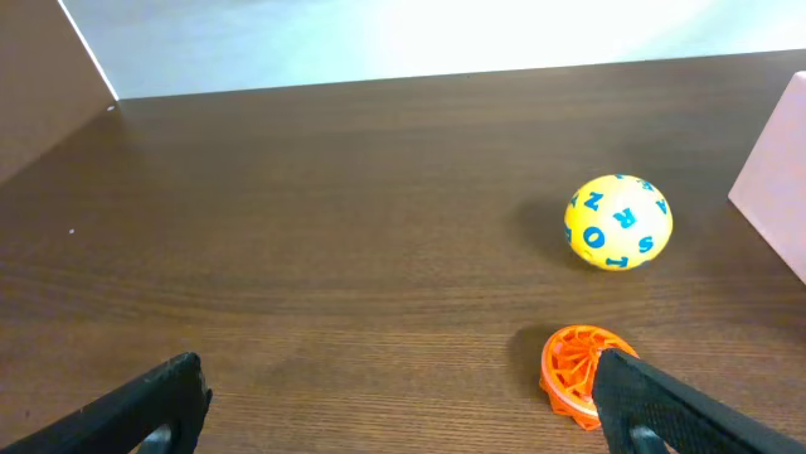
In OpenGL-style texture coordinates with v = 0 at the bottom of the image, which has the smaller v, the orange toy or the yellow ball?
the orange toy
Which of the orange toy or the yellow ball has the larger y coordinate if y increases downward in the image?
the orange toy
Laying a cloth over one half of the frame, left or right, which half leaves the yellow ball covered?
right
